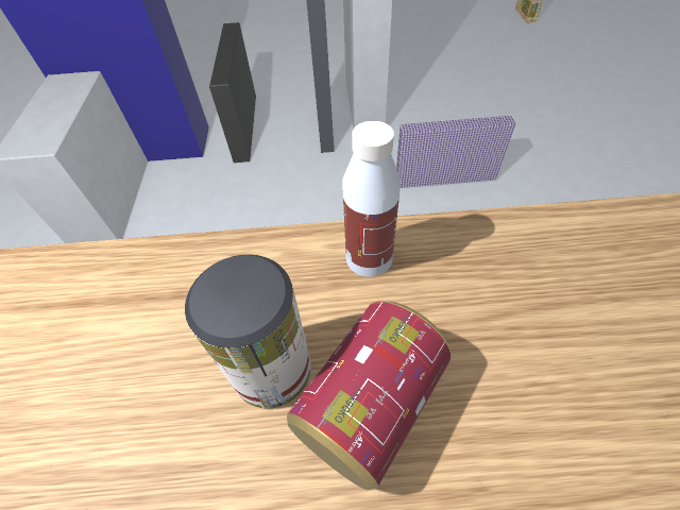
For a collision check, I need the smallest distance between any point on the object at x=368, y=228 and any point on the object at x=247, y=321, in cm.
8.8 centimeters
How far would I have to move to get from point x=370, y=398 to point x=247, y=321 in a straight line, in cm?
9.1 centimeters
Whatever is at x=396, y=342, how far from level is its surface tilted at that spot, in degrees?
5°
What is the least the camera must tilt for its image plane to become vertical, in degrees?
53°
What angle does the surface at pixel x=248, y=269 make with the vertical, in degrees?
90°
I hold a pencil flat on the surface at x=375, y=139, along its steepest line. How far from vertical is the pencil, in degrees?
90°
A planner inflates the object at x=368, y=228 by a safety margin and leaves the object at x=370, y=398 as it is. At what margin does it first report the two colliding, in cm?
5.8 centimeters
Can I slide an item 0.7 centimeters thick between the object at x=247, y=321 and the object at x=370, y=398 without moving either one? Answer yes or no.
yes
